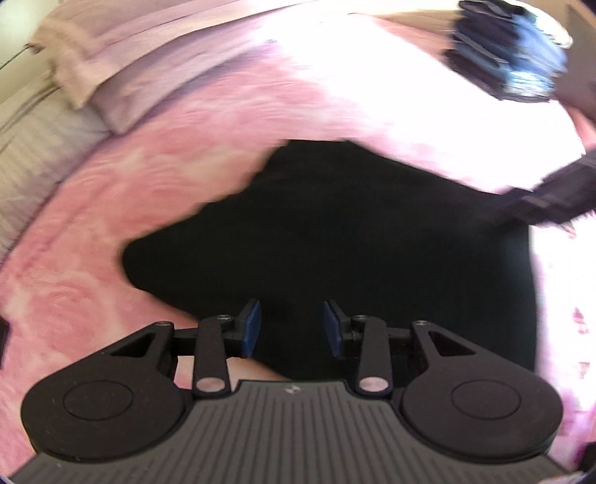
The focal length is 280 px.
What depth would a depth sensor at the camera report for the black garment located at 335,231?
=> 27.9 cm
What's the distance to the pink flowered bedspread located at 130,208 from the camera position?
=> 29.7 cm
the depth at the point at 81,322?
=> 22.1 cm
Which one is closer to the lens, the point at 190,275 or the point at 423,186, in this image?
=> the point at 190,275
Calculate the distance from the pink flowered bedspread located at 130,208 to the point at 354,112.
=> 34.8 cm
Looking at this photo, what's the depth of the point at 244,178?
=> 31.7 cm
